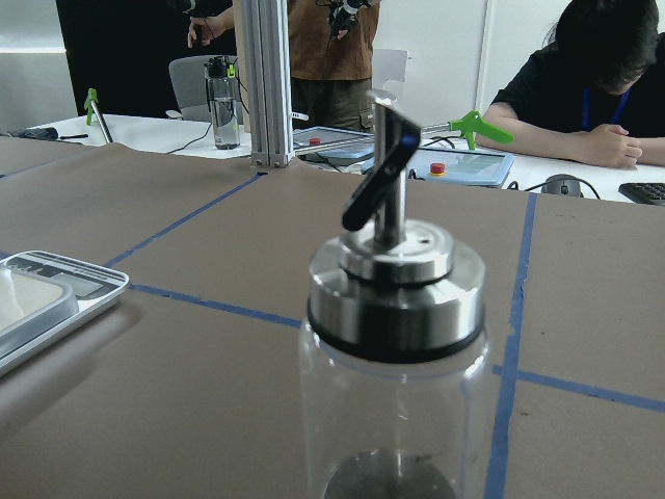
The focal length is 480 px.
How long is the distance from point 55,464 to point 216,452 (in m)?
0.092

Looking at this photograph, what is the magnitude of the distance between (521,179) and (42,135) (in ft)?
4.263

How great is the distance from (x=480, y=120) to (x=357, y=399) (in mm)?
1099

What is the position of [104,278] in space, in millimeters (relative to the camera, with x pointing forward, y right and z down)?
(424, -202, 27)

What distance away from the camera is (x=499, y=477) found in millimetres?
264

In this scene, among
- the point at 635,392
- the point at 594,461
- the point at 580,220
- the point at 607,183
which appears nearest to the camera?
the point at 594,461

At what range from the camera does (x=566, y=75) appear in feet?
4.066

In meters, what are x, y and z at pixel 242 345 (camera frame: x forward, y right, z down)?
(0.372, -0.071, 0.076)

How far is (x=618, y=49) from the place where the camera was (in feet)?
3.410

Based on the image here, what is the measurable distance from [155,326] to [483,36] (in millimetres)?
2356

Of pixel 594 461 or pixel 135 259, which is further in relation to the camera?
pixel 135 259

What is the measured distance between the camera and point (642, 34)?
1.025 meters

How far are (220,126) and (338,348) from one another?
1.250 m

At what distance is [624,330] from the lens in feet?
1.259

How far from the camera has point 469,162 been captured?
3.499ft

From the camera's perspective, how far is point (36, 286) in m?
0.382

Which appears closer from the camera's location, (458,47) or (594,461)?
(594,461)

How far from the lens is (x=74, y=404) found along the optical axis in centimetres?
31.7

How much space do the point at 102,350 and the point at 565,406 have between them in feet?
1.091

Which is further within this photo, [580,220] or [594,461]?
[580,220]

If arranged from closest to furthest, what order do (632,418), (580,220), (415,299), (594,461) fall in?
(415,299) → (594,461) → (632,418) → (580,220)

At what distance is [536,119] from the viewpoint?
1.291 metres

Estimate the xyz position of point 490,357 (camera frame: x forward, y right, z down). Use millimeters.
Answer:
(355, 116, 81)
